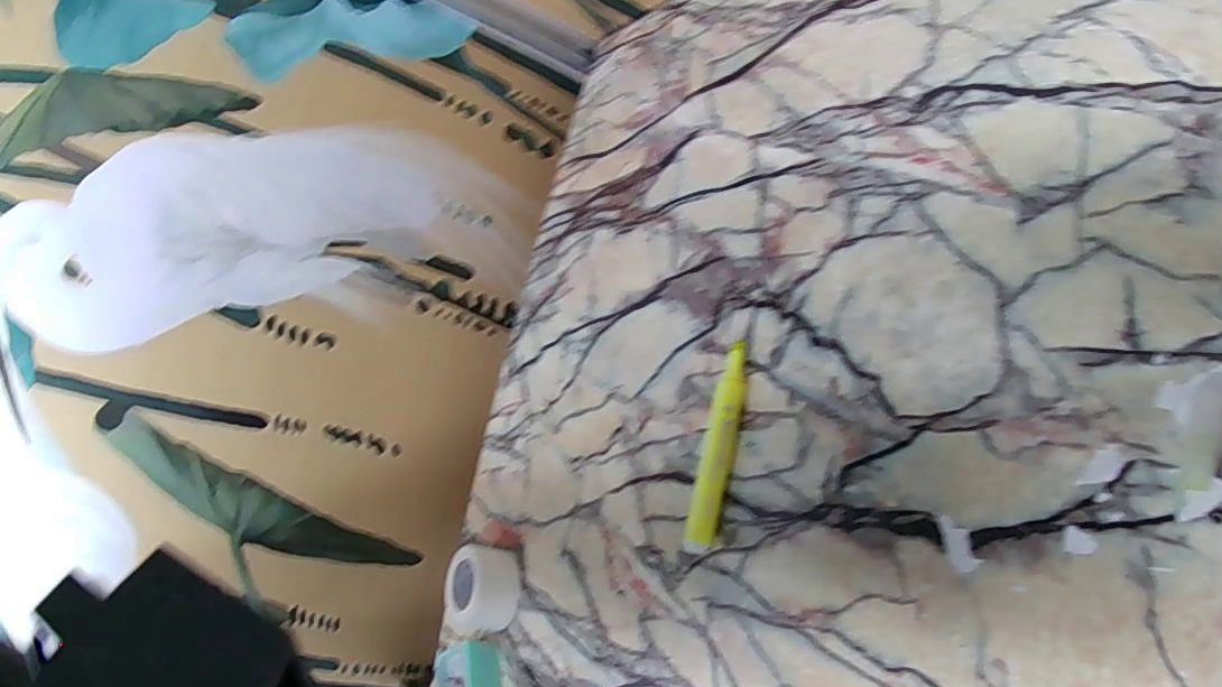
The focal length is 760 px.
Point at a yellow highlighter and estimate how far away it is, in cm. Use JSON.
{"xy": [718, 452], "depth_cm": 41.8}
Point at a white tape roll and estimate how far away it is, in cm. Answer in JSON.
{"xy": [480, 590], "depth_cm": 55.4}
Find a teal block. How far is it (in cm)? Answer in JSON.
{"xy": [471, 681], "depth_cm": 54.4}
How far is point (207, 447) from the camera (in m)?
0.61
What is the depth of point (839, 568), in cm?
34.4
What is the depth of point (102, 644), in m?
0.08
